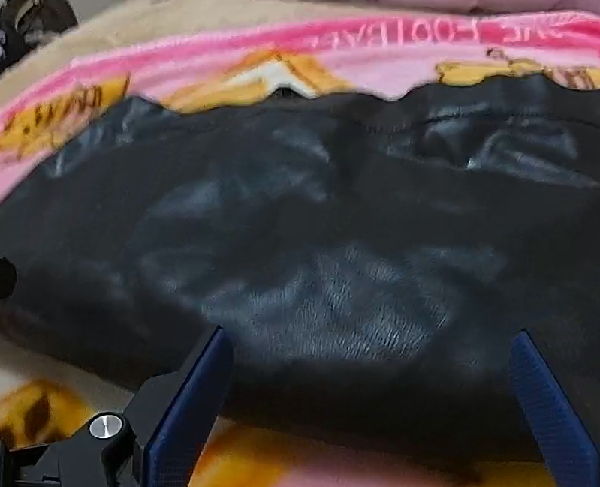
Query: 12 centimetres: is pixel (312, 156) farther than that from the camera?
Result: Yes.
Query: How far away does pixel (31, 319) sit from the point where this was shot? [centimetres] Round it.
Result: 21 centimetres.
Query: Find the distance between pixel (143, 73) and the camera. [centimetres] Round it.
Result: 57 centimetres.
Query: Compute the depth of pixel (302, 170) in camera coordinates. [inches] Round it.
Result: 10 inches.
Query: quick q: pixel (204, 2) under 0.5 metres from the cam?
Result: No.
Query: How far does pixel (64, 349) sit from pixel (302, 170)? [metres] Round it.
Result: 0.16 metres.
